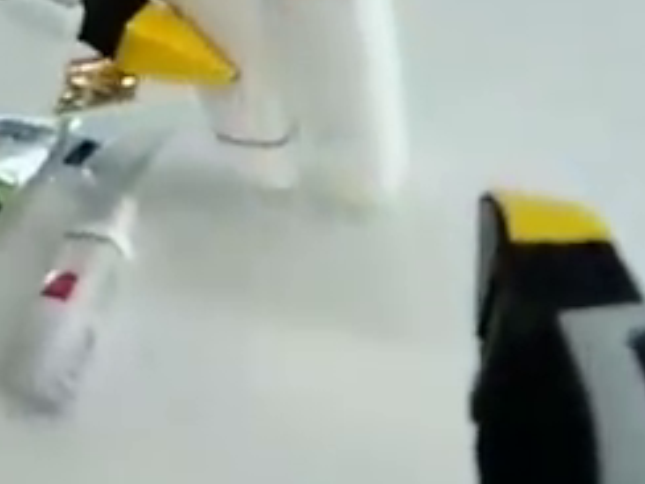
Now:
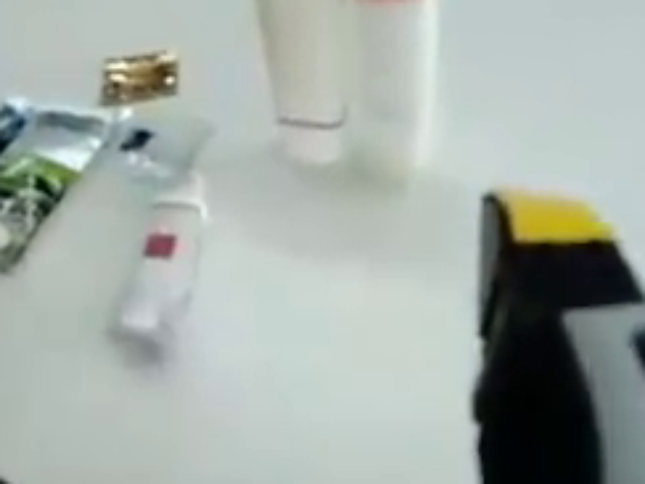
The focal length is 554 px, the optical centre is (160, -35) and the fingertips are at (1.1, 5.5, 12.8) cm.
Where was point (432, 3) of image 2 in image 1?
out of view
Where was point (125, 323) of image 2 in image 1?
[14, 371]
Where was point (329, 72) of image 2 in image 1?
[262, 80]
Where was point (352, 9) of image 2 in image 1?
[276, 2]
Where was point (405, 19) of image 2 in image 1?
[343, 11]
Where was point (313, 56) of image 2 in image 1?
[238, 63]
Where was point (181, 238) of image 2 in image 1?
[84, 277]
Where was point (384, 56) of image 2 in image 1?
[323, 59]
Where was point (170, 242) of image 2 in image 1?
[70, 281]
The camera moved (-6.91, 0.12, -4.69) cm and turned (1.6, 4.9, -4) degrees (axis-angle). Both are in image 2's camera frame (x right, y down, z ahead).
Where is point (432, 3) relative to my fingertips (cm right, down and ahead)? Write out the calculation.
Match in image 1: out of view, so can't triangulate
Depth ≈ 23.6 cm
Right of the camera ≈ 12.7 cm
Down from the camera ≈ 1.8 cm
Offset = (right, down, depth) - fingertips = (12.7, 1.8, 23.6) - (1.1, 5.5, 12.8) = (11.6, -3.7, 10.8) cm
Is that point where the fingertips would close? no
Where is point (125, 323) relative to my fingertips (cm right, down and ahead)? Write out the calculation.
Match in image 1: (14, 371)
Lens distortion: too large to triangulate
Depth ≈ 20.4 cm
Right of the camera ≈ -1.5 cm
Down from the camera ≈ 15.6 cm
Offset = (right, down, depth) - fingertips = (-1.5, 15.6, 20.4) - (1.1, 5.5, 12.8) = (-2.6, 10.1, 7.6) cm
Is that point where the fingertips would close? no
